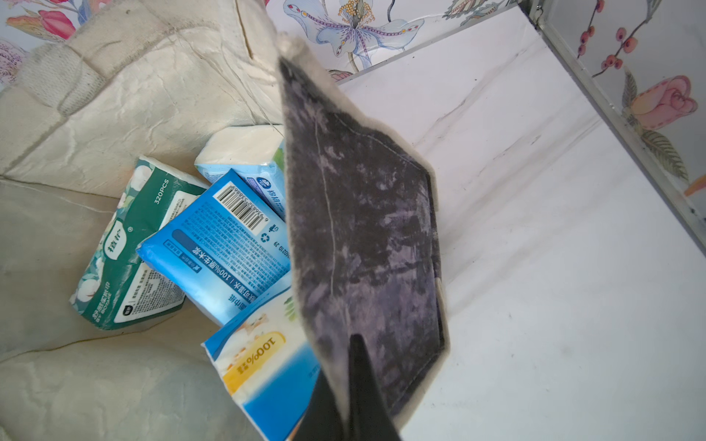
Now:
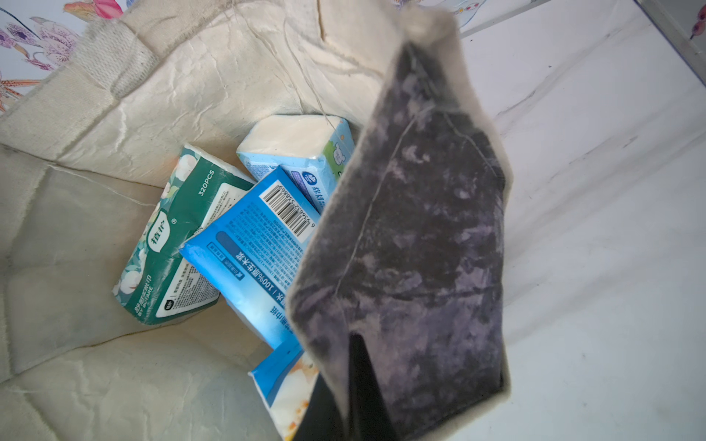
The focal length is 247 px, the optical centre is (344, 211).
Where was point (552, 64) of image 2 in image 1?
[477, 78]
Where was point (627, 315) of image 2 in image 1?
[539, 278]
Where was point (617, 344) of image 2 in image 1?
[533, 302]
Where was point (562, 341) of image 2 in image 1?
[494, 306]
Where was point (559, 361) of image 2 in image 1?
[492, 322]
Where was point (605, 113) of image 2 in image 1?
[517, 117]
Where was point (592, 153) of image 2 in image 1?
[509, 150]
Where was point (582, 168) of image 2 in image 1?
[503, 162]
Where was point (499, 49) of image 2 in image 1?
[436, 64]
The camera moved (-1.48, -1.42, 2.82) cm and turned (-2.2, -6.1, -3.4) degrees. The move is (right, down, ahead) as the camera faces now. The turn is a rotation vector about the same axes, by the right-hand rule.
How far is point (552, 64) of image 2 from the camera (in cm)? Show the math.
Match in image 1: (477, 78)
Lens distortion: small, but non-square pixels can throw off triangulation
Depth ≈ 31.3 cm
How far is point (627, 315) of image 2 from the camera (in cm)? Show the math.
Match in image 1: (539, 278)
Lens distortion: small
Without the rotation = (539, 278) rotated by (2.2, 6.1, 3.4) degrees = (579, 287)
Disparity in x = 579 − 627 = -48 px
Pixels from centre = 579 − 344 = 235 px
Depth = (focal length × move right − pixels from centre × move ahead) / disparity = (247 × (-1.48) − 235 × 2.82) / (-48) = (-365.56 − 662.7) / (-48) = -1028.26 / (-48) = 21.4 cm
